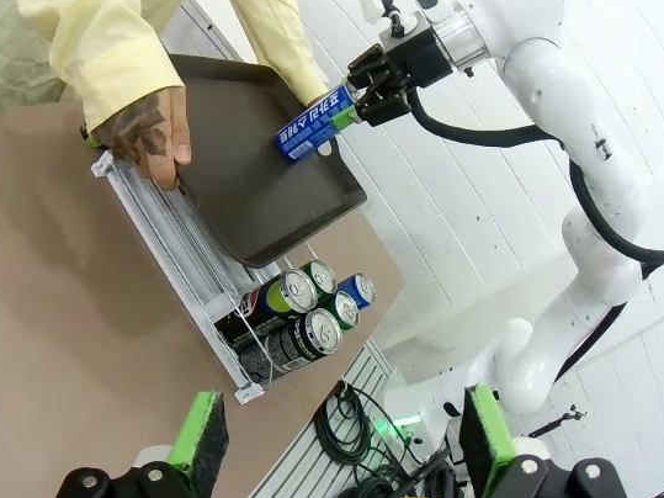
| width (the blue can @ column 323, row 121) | 5.0 centimeters |
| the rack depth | 61.6 centimeters |
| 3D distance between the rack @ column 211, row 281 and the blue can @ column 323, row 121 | 26.8 centimeters |
